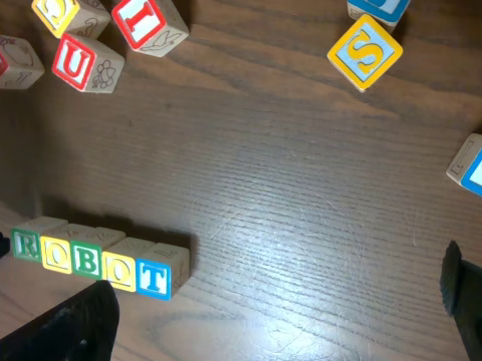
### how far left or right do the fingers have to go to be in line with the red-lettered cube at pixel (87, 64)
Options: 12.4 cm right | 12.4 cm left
12.4 cm left

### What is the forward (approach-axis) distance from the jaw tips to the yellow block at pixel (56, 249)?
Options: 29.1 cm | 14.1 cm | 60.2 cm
14.1 cm

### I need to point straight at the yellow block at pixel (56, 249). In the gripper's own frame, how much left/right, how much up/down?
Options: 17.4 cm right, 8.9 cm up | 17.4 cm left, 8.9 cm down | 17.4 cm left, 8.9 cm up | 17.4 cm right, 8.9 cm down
17.4 cm left, 8.9 cm down

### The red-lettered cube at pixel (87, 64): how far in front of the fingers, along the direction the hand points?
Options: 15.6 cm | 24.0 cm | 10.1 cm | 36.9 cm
15.6 cm

